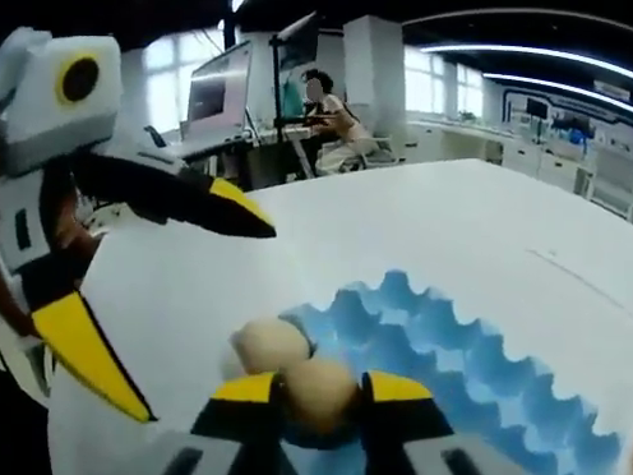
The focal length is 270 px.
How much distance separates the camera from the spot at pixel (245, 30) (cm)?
322 cm
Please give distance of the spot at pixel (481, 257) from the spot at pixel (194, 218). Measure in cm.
30 cm
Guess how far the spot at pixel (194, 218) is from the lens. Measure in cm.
15 cm
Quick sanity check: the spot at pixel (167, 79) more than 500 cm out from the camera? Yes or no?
no
